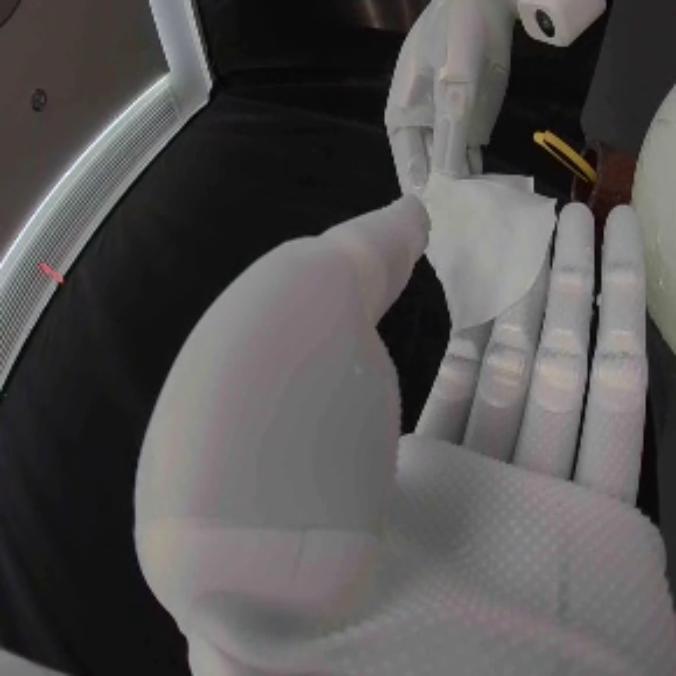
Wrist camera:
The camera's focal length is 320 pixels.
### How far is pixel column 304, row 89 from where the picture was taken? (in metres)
1.184 metres.

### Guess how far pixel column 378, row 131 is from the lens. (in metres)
1.000 metres.

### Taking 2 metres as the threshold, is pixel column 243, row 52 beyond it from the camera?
No.

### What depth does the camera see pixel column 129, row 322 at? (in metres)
0.828 metres.

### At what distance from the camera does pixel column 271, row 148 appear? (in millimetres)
1053 millimetres.

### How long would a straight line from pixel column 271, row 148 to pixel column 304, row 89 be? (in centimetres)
33.6 centimetres.

